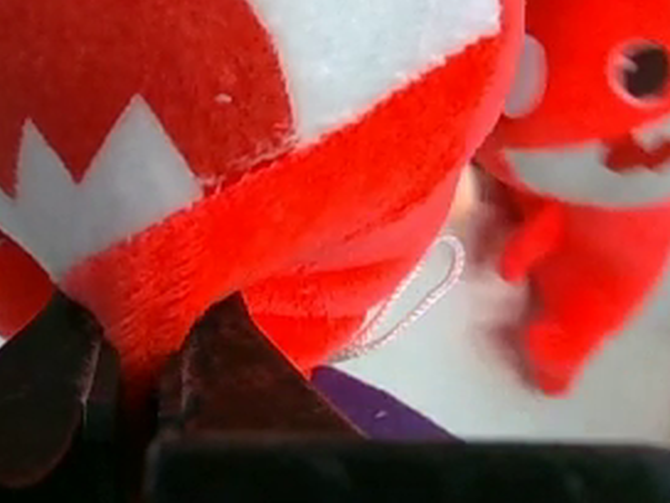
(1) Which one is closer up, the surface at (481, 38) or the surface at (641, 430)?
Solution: The surface at (481, 38)
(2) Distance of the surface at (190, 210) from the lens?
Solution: About 100 millimetres
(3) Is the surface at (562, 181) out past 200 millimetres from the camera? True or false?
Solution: True
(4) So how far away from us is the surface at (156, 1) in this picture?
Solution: About 96 millimetres
